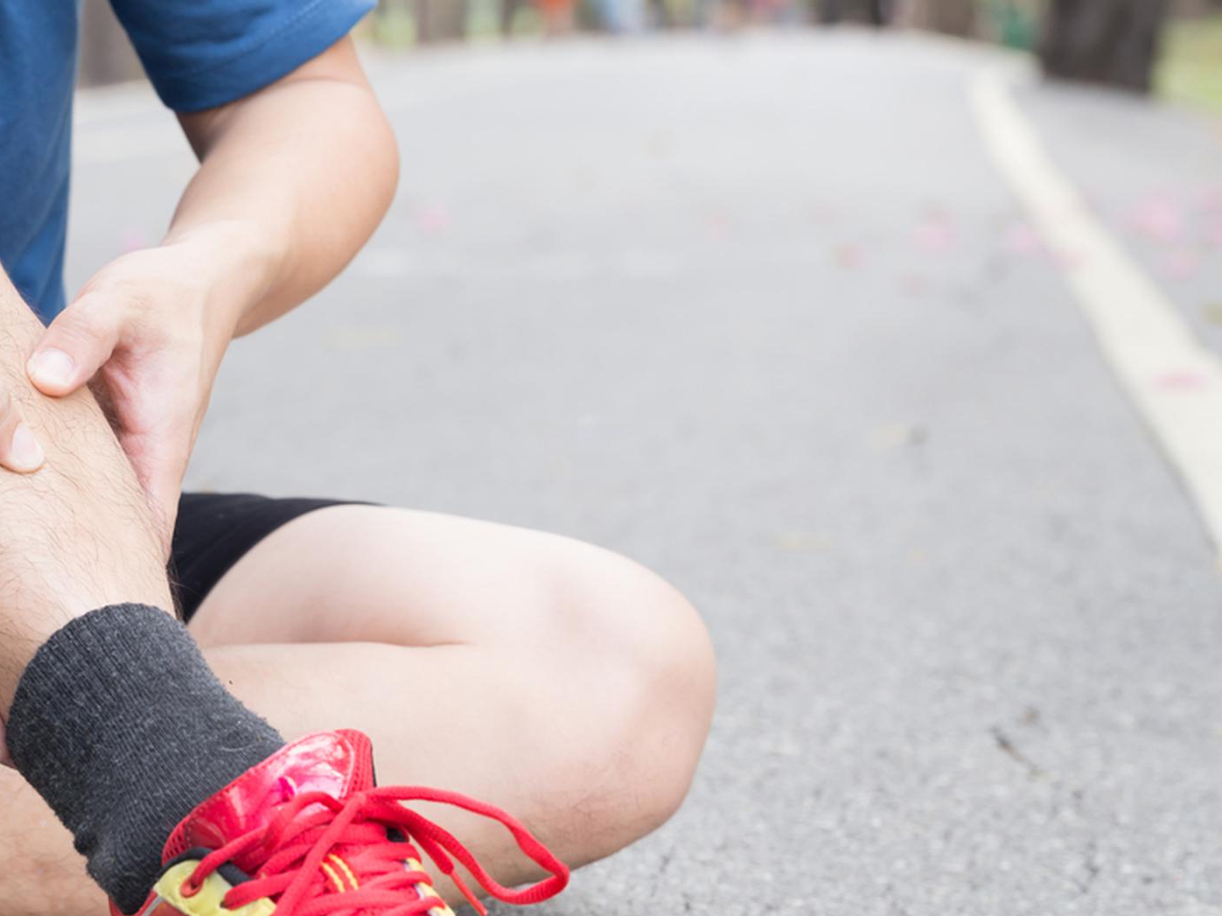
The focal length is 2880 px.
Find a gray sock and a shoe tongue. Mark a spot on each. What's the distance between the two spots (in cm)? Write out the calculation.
Gray sock: at (129, 737), depth ≈ 107.0 cm
Shoe tongue: at (277, 787), depth ≈ 106.6 cm
Difference in the image plane ≈ 5.8 cm
Depth difference = 107.0 − 106.6 = 0.4 cm
Total distance = √(difference in the image plane² + depth difference²) = √(5.8² + 0.4²) = 5.8 cm
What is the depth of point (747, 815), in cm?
152.0
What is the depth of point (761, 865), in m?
1.441
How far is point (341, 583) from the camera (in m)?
1.350
